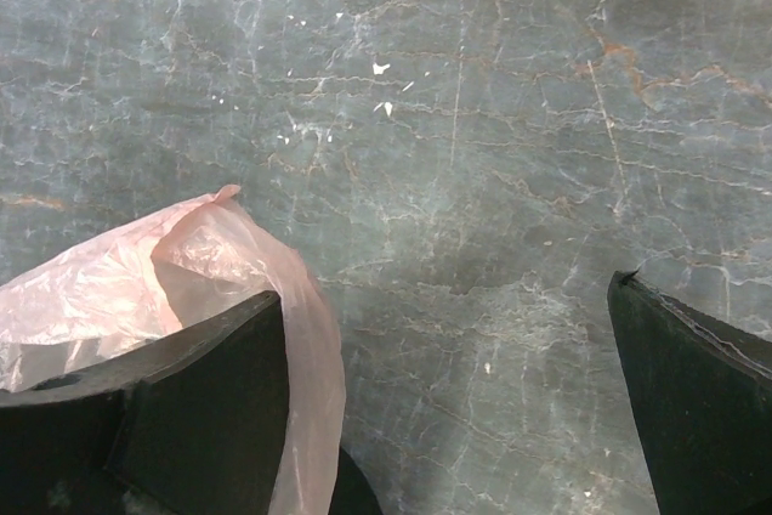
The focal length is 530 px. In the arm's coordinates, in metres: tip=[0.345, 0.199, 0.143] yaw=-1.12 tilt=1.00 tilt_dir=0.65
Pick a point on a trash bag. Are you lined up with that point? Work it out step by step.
Trash bag: at (148, 278)
Where the gripper would land if lowered vertically: (540, 275)
Offset right in the image ≈ -0.060 m
Offset up in the image ≈ 0.003 m
Image right, in the arm's axes = (cos(yaw), sin(yaw)) = (cos(-1.12), sin(-1.12)) = (0.436, -0.900)
Image up, in the arm's axes = (-sin(yaw), cos(yaw)) = (0.900, 0.436)
Move = offset right * image right + offset up * image up = -0.060 * (0.436, -0.900) + 0.003 * (0.900, 0.436) = (-0.023, 0.055) m
Goal = tip + move = (0.345, 0.199) + (-0.023, 0.055) = (0.322, 0.254) m
Length of the move = sqrt((-0.023)^2 + 0.055^2) = 0.060 m
Lined up (within 0.02 m)? 0.060 >= 0.02, so no
